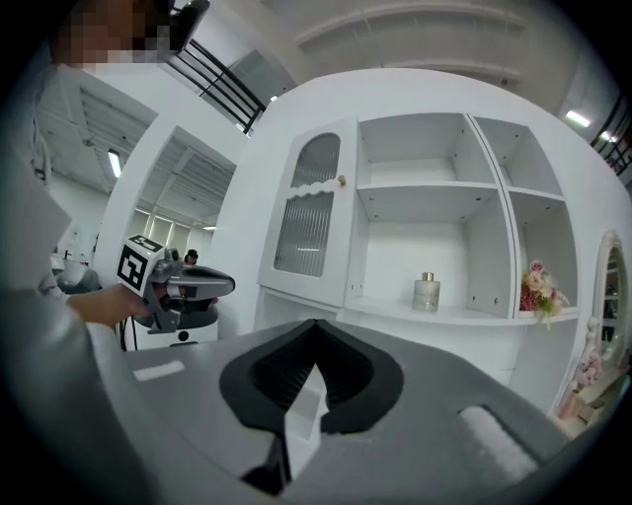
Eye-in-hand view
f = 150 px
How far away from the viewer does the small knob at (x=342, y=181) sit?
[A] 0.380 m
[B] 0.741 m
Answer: A
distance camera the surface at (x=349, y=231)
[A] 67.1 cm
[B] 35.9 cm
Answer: B
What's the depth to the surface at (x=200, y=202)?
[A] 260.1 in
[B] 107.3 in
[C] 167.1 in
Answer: B
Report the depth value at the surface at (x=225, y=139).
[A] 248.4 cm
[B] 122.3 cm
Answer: B
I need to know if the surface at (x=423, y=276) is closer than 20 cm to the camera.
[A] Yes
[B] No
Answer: B
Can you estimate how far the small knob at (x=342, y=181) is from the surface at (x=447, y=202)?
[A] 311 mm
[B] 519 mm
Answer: A
